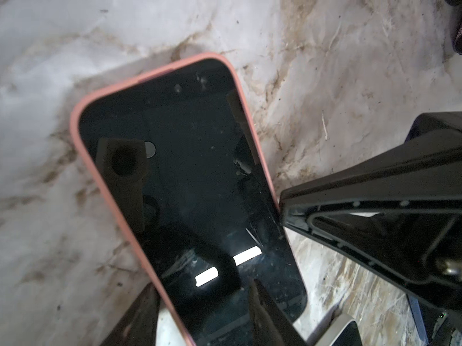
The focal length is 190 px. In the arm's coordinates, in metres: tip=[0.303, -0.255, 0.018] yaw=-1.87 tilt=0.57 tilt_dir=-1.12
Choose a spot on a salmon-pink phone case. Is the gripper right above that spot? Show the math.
Salmon-pink phone case: at (147, 76)
Where the gripper would land: (196, 289)
Gap right in the image ≈ -0.021 m
Gap up in the image ≈ 0.093 m
Image right, in the arm's axes = (cos(yaw), sin(yaw)) = (cos(-1.87), sin(-1.87)) = (-0.295, -0.956)
Image up, in the arm's axes = (-sin(yaw), cos(yaw)) = (0.956, -0.295)
Move = gap right × image right + gap up × image up = -0.021 × (-0.295, -0.956) + 0.093 × (0.956, -0.295) = (0.095, -0.007) m
Target = tip + move = (0.303, -0.255) + (0.095, -0.007) = (0.398, -0.262) m
Length of the move = √(0.095² + (-0.007)²) = 0.095 m
Lined up (within 0.02 m)? 0.095 ≥ 0.02, so no
